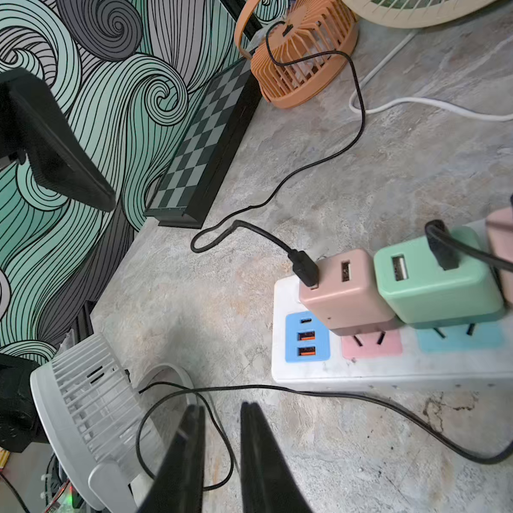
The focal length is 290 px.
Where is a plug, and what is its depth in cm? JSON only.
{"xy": [344, 302], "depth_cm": 15.8}
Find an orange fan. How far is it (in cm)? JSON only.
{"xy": [318, 29], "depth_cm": 34.5}
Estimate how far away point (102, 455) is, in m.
0.23
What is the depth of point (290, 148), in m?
0.38
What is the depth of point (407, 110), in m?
0.28
